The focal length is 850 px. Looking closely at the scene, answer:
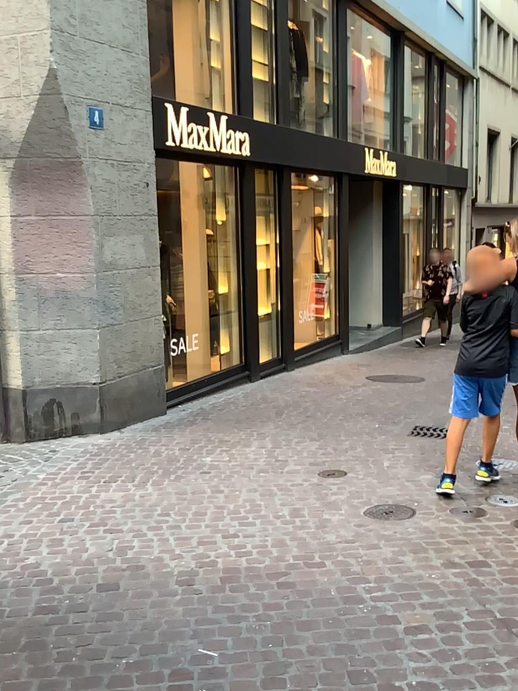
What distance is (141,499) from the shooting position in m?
5.00

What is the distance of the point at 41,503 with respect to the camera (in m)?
4.96

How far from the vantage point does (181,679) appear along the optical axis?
280 centimetres

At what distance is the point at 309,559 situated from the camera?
12.9 feet

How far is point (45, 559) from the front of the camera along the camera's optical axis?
13.2ft

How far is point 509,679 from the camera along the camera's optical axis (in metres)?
2.72

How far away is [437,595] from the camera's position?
3.46m

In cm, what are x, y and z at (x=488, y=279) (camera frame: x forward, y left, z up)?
(479, -131, 38)

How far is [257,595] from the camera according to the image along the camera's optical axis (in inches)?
138

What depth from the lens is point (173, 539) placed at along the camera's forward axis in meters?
4.26
